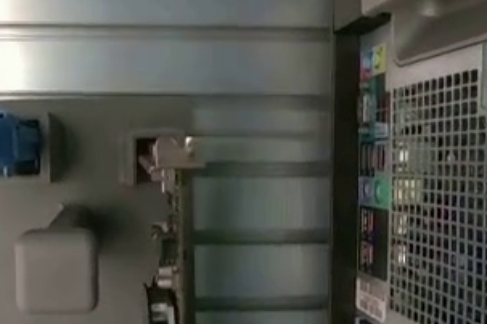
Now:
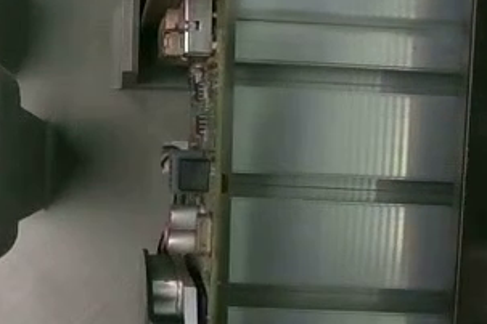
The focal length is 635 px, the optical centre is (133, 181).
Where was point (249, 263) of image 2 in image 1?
[208, 284]
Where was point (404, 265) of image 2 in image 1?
[302, 280]
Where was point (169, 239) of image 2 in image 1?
[158, 281]
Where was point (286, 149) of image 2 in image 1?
[227, 214]
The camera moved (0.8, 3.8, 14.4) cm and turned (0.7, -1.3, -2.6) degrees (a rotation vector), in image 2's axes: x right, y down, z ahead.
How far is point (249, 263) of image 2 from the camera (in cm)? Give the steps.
Match in image 1: (208, 284)
Lens distortion: small
Without the rotation = (208, 284) rotated by (-0.7, 1.3, 2.6) degrees = (218, 296)
Disparity in y = 296 − 263 = 33 px
Pixels from centre = 296 − 181 = 115 px
Depth = (focal length × move down − pixels from centre × move ahead) ÷ disparity = (635 × 3.8 − 115 × 14.4) ÷ 33 = (2413 − 1656) ÷ 33 = 757 ÷ 33 = 22.9 cm
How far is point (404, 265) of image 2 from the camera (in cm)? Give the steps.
Match in image 1: (302, 280)
Lens distortion: small
Without the rotation = (302, 280) rotated by (-0.7, 1.3, 2.6) degrees = (313, 297)
Disparity in x = 313 − 404 = -91 px
Pixels from centre = 313 − 133 = 180 px
Depth = (focal length × move right − pixels from centre × move ahead) ÷ disparity = (635 × 0.8 − 180 × 14.4) ÷ (-91) = (508 − 2592) ÷ (-91) = -2084 ÷ (-91) = 22.9 cm
